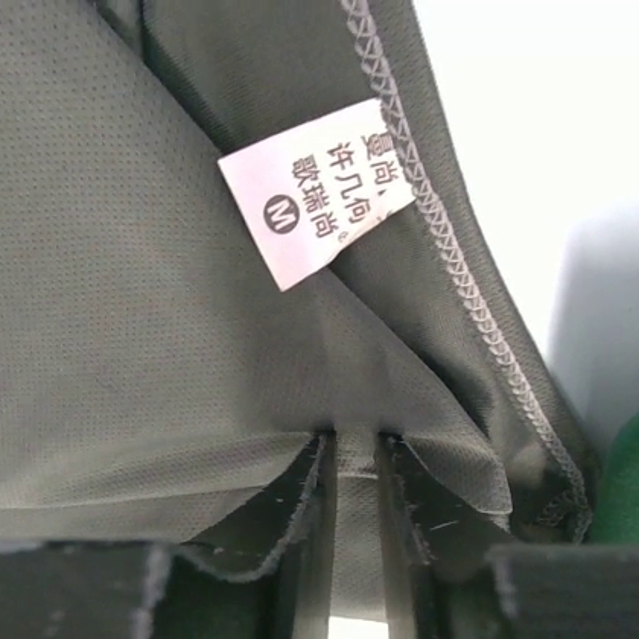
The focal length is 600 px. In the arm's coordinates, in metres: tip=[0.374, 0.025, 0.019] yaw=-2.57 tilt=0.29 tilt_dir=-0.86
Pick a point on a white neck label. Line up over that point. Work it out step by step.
White neck label: at (317, 190)
Going straight down, the gripper lands at: (356, 436)
Error right in the image ≈ -0.006 m
Error up in the image ≈ 0.065 m
Image right, in the arm's axes = (cos(yaw), sin(yaw)) = (cos(-2.57), sin(-2.57)) = (-0.841, -0.541)
Image up, in the arm's axes = (-sin(yaw), cos(yaw)) = (0.541, -0.841)
Move = error right × image right + error up × image up = -0.006 × (-0.841, -0.541) + 0.065 × (0.541, -0.841) = (0.040, -0.051) m
Target = tip + move = (0.374, 0.025) + (0.040, -0.051) = (0.414, -0.026) m
Distance to move = √(0.040² + (-0.051)²) = 0.065 m
Lined up already (within 0.02 m)? 0.065 ≥ 0.02, so no
